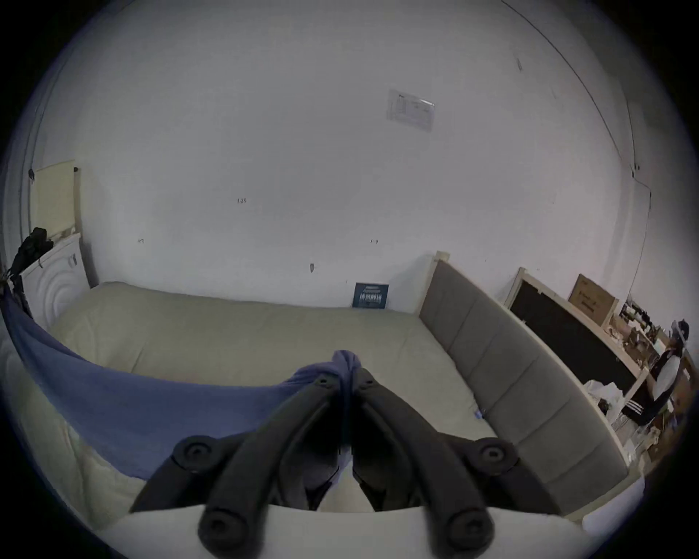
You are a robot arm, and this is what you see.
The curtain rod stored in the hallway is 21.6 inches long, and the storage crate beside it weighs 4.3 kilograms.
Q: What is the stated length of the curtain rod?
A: The curtain rod is stated to be 21.6 inches long.
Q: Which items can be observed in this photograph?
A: The photograph shows a bed with a padded grey headboard, a blue cloth held by a black gripper, a small dark sign or box against the wall, a cardboard box, and a person in the background.
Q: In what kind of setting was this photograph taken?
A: It was taken indoors, in a room with a bed placed against a plain white wall.
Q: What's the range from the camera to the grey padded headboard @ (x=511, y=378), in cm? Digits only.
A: 43.4
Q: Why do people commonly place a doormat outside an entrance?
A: A doormat allows people to wipe dirt and moisture from their shoes before they enter.
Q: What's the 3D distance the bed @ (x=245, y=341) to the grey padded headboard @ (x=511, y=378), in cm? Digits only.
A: 88.5
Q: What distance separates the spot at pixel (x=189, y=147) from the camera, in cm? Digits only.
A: 59.1
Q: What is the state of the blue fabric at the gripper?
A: Gripped and stretched to the left
